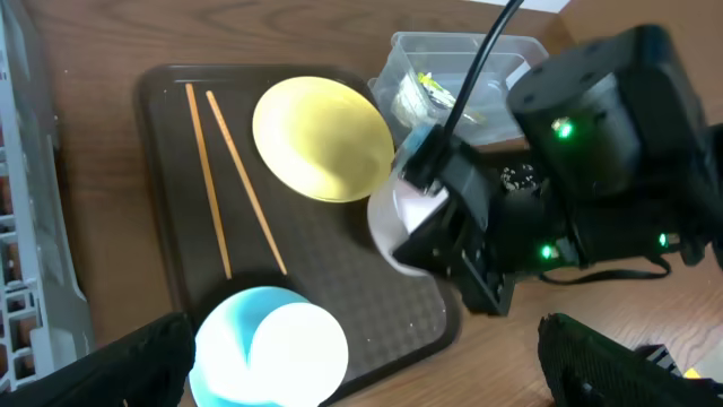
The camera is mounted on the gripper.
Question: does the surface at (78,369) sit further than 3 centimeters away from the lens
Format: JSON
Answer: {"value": true}

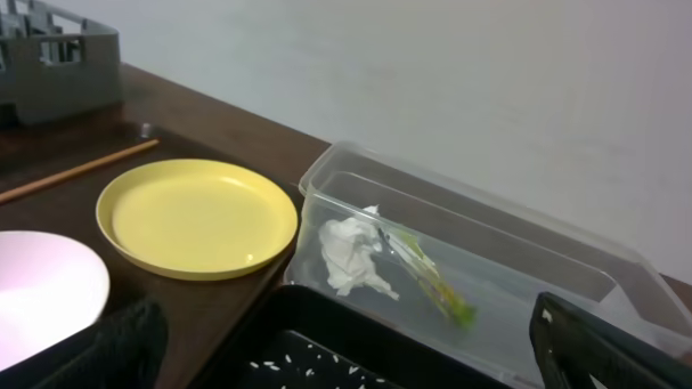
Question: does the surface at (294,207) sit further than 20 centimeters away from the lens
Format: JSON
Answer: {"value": true}

